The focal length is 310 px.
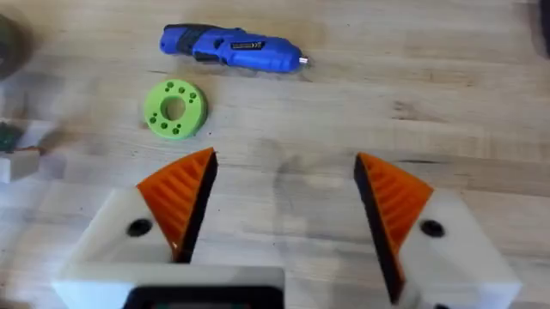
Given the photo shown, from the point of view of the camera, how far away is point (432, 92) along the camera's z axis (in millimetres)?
453

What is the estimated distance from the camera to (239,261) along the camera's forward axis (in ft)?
1.488

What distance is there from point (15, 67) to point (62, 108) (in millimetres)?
109

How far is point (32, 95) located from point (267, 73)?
1.235 ft

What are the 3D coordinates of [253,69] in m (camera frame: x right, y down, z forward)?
(-0.039, -0.121, 0.475)

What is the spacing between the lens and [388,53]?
0.462 meters

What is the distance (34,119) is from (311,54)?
1.457 feet

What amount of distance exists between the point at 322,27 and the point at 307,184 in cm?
23.5

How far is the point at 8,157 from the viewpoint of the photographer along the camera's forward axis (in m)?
0.424

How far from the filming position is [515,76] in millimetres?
447

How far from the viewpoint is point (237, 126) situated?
0.470m

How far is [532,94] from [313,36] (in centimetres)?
32.1

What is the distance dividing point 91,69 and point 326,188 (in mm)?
410

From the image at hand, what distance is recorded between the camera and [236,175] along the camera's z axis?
18.26 inches

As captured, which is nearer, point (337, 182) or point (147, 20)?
point (337, 182)

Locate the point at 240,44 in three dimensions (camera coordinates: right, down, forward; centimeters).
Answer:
(-5.3, -14.7, 43.5)

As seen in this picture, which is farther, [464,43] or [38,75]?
[38,75]

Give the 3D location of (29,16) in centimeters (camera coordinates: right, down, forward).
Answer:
(-40.5, -21.8, 51.1)

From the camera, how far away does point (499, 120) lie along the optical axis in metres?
0.443

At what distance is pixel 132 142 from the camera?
479 millimetres
